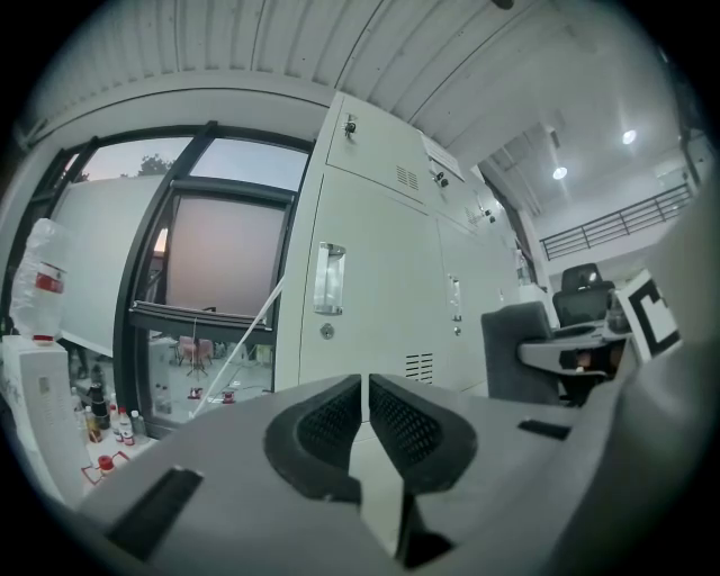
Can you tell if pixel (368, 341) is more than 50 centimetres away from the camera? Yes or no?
No
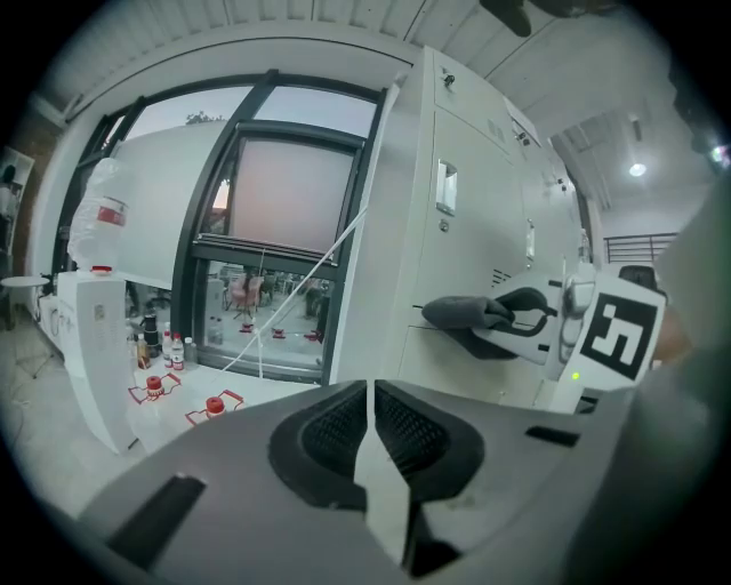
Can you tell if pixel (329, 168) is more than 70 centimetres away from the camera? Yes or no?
Yes
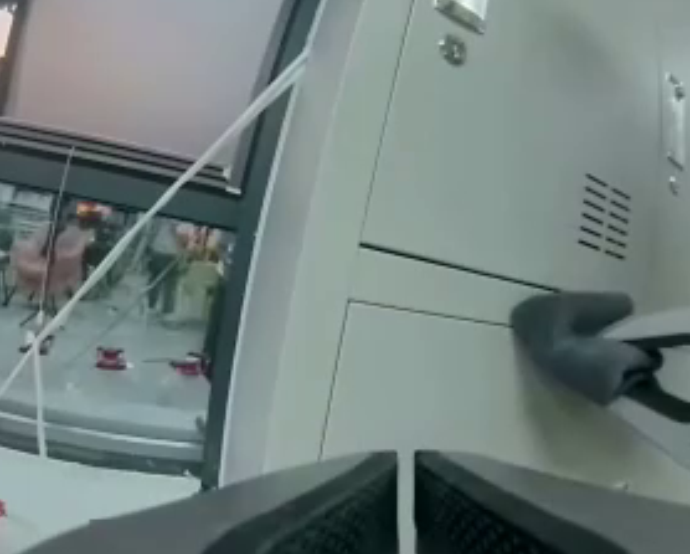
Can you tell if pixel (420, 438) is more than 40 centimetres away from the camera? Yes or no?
No
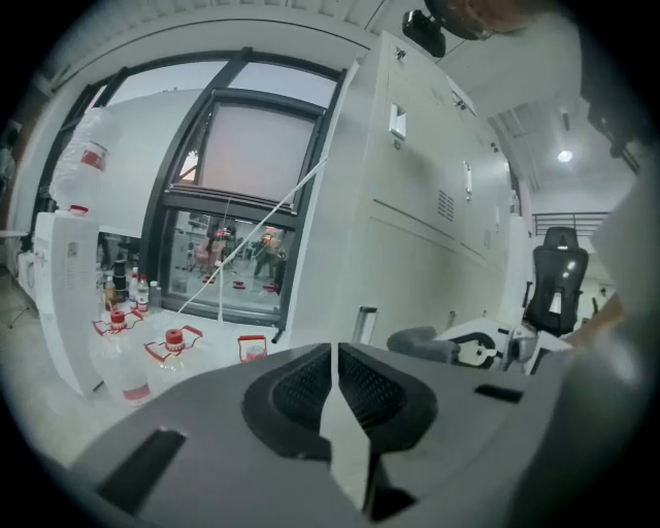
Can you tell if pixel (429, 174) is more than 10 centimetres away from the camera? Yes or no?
Yes
